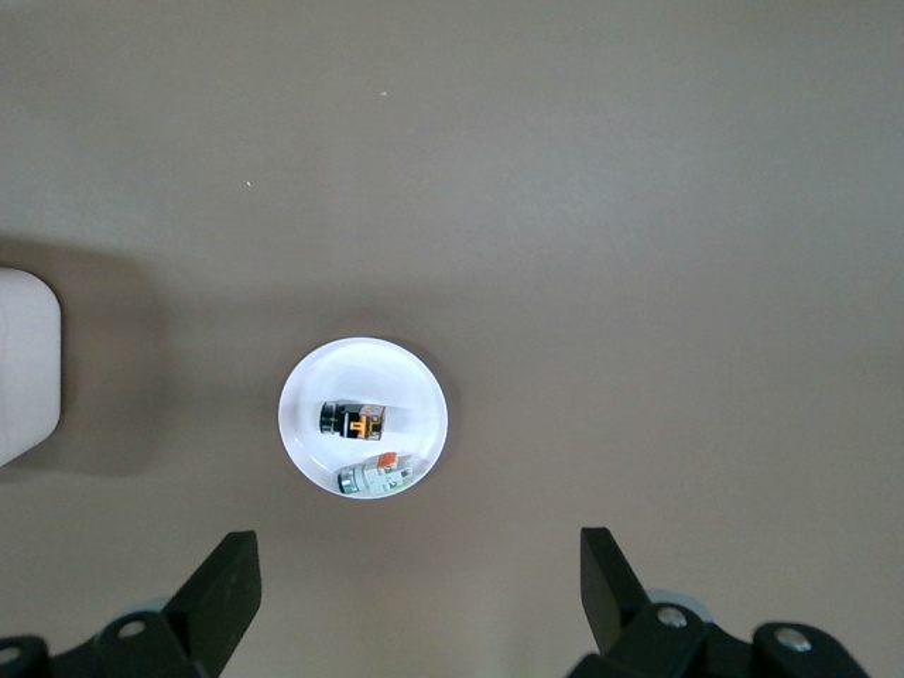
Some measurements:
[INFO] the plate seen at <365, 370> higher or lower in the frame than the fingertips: Higher.
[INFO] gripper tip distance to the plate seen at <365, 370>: 0.44 meters.
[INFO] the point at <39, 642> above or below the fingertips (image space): Below.
